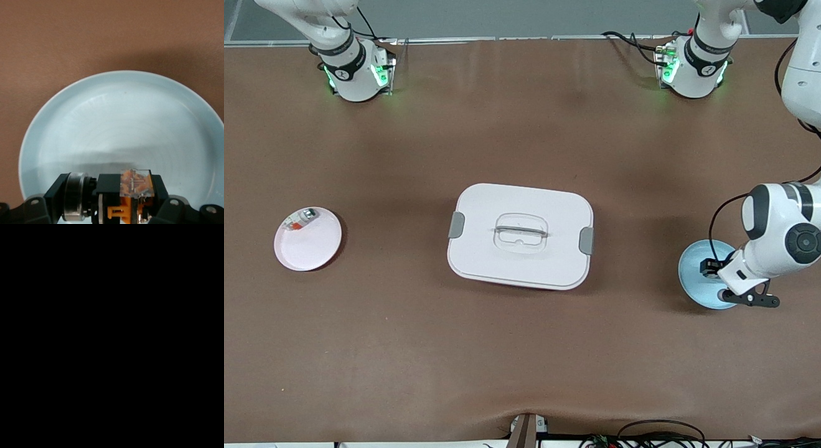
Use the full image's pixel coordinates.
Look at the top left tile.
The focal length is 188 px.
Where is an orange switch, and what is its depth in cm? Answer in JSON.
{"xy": [130, 196], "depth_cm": 12.1}
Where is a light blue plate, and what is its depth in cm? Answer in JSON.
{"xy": [125, 120], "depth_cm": 16.4}
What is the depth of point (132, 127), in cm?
16.6
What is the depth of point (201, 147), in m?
0.165
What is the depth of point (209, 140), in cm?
16.0
